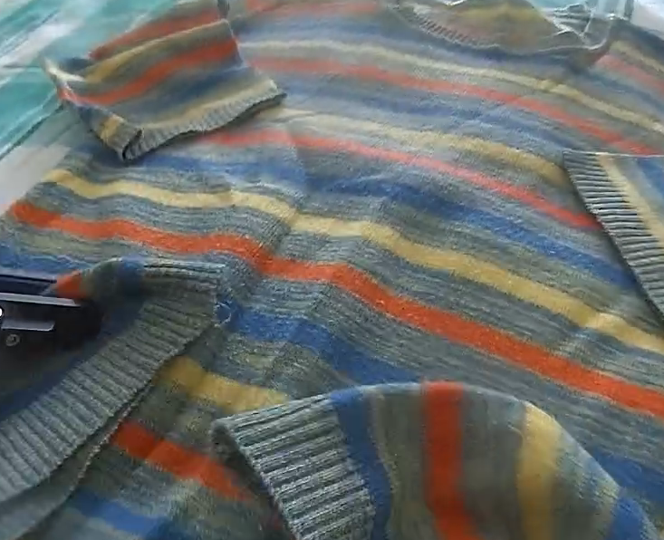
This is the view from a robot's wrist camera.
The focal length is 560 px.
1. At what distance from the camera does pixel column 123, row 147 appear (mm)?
roughly 279 mm
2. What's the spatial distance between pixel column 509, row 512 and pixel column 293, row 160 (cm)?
roughly 18.0 cm
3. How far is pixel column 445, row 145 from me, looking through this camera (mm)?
roughly 256 mm
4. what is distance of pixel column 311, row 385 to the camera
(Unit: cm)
roughly 17.2 cm
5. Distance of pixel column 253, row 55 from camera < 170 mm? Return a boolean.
false
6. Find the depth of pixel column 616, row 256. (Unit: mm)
roughly 207 mm
